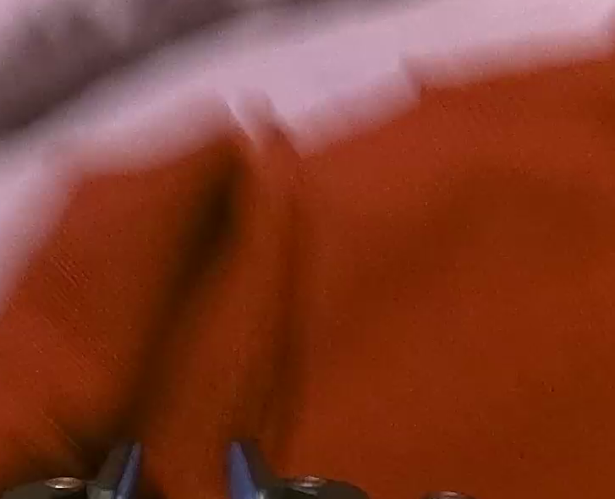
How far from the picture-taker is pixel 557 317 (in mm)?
167

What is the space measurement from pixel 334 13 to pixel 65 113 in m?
0.225

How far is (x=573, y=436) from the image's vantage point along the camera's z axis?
14.1 cm

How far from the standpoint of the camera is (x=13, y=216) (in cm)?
36.7

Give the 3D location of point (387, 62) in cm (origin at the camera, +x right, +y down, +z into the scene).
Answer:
(4.7, -10.5, 34.3)

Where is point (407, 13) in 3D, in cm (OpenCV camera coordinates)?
(6.9, -15.2, 38.6)

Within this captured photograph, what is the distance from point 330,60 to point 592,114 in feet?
0.605

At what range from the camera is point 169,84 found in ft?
1.409

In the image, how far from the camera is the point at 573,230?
0.189 meters

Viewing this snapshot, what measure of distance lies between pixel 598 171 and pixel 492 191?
0.040 m

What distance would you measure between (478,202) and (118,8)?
362mm

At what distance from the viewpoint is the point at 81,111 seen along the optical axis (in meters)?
0.462

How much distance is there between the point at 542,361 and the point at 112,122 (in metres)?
0.349

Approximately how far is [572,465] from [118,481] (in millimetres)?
105

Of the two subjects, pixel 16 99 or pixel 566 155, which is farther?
pixel 16 99

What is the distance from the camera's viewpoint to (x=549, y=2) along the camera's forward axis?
0.337 m

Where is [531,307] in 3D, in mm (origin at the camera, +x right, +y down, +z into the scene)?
(65, 15, 173)

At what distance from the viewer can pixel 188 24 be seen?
0.478 meters

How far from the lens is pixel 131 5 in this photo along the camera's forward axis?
0.454 m
